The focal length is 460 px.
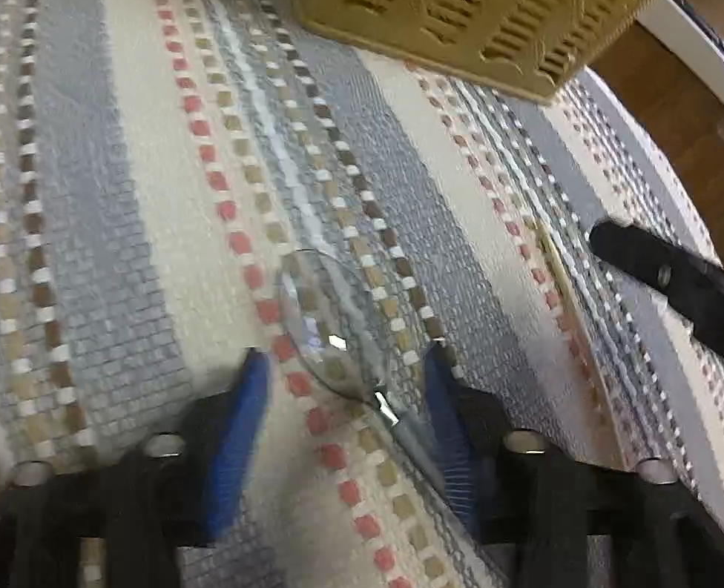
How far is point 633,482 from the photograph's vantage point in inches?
2.86

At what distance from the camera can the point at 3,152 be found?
12.4 centimetres

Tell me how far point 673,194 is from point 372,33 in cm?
29.1

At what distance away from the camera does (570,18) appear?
0.667ft

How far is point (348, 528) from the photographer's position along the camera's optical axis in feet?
0.431

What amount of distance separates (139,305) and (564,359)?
176 mm

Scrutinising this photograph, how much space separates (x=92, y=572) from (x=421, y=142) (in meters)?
0.216

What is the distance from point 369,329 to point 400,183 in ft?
0.227

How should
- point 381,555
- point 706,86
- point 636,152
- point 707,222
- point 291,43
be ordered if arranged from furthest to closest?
point 707,222 > point 706,86 > point 636,152 > point 291,43 > point 381,555

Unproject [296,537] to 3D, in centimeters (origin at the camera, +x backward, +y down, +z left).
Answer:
(-12.4, 7.5, 1.9)

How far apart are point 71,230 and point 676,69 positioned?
0.685 m

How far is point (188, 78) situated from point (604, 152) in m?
0.279

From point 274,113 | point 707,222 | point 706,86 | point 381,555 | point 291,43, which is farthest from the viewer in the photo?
point 707,222

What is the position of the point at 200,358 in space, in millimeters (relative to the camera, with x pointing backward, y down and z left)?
(-133, 21, 49)

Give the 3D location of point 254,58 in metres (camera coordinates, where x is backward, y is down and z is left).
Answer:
(-0.187, -0.108, 0.050)

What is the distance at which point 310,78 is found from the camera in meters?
0.195

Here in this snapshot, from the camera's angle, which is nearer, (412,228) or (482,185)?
(412,228)

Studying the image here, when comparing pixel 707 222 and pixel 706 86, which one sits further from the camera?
pixel 707 222

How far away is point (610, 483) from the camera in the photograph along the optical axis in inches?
2.93

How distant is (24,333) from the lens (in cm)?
11.1

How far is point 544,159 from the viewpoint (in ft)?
0.811

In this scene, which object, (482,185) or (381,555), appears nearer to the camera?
(381,555)

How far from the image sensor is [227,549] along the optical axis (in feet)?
0.377
